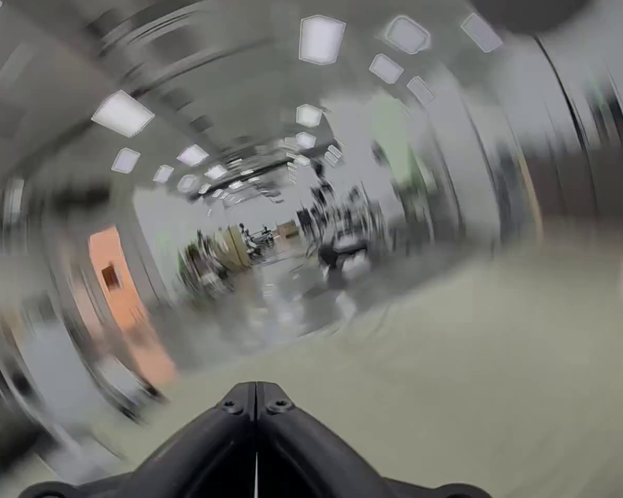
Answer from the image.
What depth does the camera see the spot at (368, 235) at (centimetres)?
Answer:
~426.1 centimetres
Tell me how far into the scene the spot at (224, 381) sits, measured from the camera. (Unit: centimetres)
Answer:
~86.1 centimetres
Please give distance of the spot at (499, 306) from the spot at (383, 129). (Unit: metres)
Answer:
~4.194 metres
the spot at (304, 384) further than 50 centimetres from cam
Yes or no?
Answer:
yes
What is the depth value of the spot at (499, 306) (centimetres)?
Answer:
~65.5 centimetres
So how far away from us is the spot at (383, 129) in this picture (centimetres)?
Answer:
~430.1 centimetres
